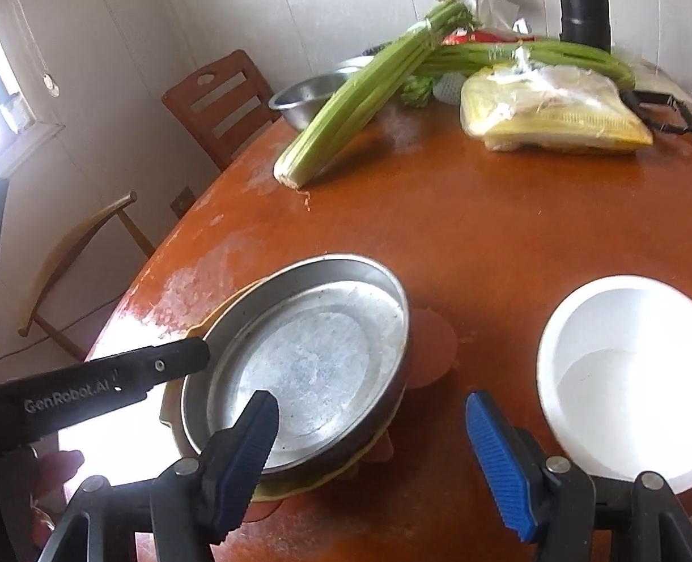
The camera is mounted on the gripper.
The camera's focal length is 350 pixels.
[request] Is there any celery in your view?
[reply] Yes, there is celery.
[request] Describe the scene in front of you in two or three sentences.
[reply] A shiny reddish-brown table holds a round metal pan near my gripper and a white container to the right. Towards the back are long green stalks, a metal bowl and a plastic-wrapped yellowish package. Wooden chairs stand beside the table against pale walls.
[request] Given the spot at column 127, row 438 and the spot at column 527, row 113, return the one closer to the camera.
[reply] the spot at column 127, row 438
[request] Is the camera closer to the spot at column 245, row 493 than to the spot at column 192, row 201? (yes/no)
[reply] yes
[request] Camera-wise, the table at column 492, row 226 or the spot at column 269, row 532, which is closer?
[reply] the spot at column 269, row 532
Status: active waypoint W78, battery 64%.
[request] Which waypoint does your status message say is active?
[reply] The active waypoint is W78.
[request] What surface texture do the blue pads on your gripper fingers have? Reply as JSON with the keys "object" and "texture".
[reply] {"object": "blue gripper pads", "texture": "ridged"}
